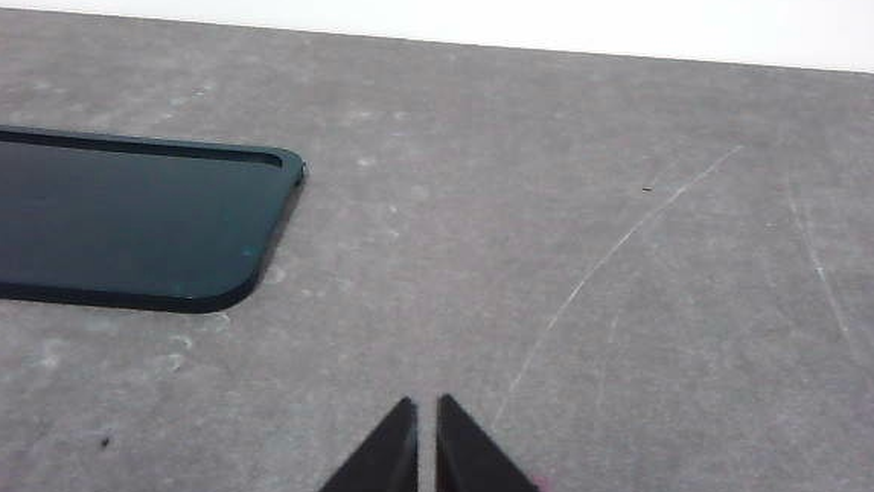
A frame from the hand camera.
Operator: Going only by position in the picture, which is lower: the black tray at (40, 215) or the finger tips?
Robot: In the picture, the finger tips appear lower than the black tray at (40, 215).
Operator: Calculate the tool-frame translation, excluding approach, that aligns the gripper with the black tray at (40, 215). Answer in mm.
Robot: It's 205 mm to the left and 42 mm down in the gripper's frame.
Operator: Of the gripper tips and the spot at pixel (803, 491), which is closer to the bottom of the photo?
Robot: The spot at pixel (803, 491) is closer to the bottom edge than the gripper tips.
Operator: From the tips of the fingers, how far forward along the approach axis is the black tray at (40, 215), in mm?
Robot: 248 mm more.
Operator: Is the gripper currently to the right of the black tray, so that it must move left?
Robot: yes
